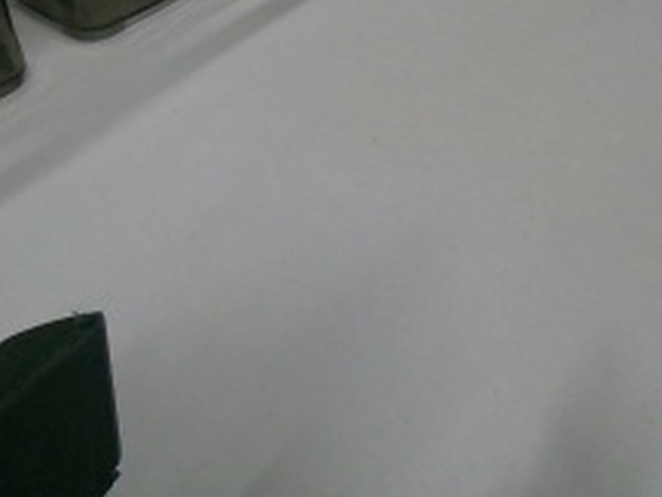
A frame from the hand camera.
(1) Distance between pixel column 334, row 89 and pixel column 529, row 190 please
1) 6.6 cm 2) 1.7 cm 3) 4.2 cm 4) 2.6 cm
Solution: 1)
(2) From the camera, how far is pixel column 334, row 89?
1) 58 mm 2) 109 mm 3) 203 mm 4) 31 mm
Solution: 3)
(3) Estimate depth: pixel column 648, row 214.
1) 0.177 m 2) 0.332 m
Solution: 1)
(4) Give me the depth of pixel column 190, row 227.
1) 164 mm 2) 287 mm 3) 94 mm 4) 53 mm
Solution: 1)
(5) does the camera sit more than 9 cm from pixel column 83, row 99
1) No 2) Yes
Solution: 2)
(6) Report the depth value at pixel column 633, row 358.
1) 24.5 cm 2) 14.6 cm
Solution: 2)
